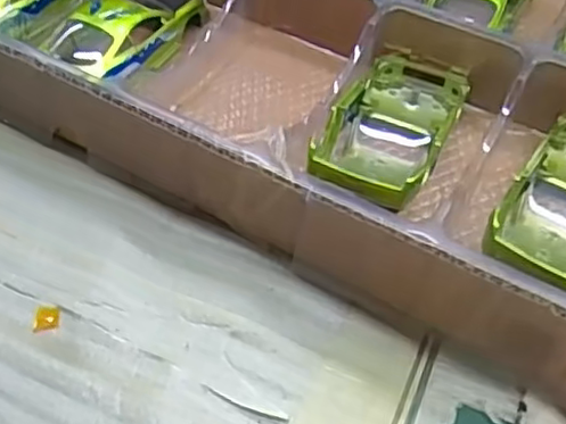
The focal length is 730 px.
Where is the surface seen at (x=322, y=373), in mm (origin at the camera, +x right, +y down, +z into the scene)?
(16, 68, 311)

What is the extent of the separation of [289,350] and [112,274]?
0.289 ft

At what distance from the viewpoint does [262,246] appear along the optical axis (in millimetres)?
345

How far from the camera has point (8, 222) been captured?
13.55 inches

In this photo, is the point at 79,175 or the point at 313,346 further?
the point at 79,175

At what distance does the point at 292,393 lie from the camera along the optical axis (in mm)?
302

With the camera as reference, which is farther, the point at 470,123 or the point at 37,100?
the point at 470,123

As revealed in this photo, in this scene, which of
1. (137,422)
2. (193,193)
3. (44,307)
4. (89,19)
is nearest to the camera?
(137,422)

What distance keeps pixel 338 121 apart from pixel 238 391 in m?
0.142

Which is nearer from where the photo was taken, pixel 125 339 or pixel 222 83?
pixel 125 339

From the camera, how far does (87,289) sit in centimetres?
32.1

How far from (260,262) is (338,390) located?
0.070 meters

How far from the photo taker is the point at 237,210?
33.5 centimetres

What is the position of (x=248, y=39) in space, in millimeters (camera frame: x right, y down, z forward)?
(-21, -106, 448)

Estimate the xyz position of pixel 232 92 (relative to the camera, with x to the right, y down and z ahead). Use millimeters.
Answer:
(-29, -69, 423)

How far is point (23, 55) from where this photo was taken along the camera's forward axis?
35.4 cm

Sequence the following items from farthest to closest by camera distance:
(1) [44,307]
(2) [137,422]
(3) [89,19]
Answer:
1. (3) [89,19]
2. (1) [44,307]
3. (2) [137,422]

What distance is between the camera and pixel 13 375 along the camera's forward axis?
29.2 cm

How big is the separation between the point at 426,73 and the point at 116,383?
245 millimetres

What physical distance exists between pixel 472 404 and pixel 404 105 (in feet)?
0.580

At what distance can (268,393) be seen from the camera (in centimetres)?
30.0

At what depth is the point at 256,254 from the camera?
345 millimetres

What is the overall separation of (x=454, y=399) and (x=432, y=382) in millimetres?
11
